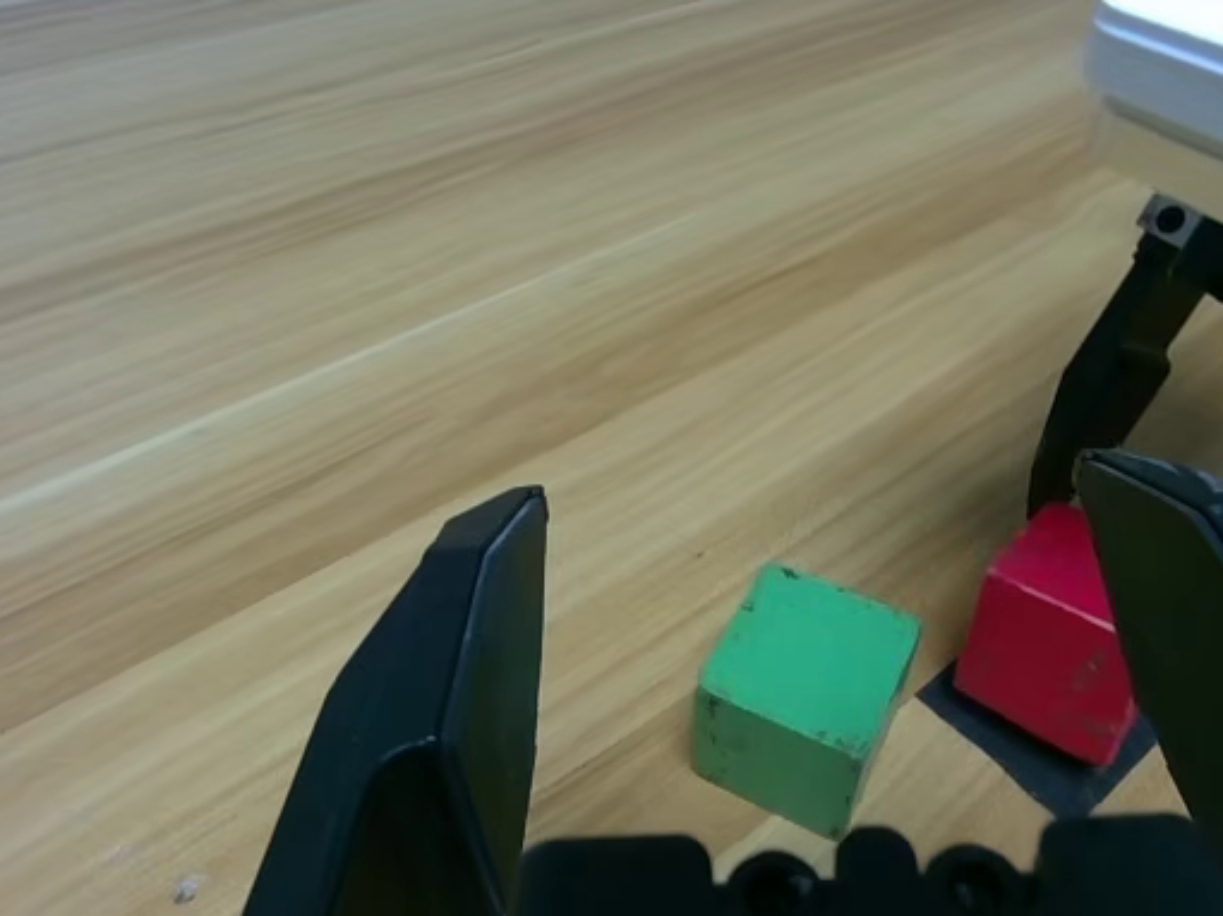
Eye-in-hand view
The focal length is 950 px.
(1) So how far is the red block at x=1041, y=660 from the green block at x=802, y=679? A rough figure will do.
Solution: Around 2 inches.
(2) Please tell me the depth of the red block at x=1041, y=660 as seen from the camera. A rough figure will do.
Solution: The camera is 9 inches from the red block at x=1041, y=660.
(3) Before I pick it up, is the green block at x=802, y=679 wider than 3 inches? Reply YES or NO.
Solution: NO
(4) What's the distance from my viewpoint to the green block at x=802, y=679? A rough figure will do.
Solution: It's 8 inches away.
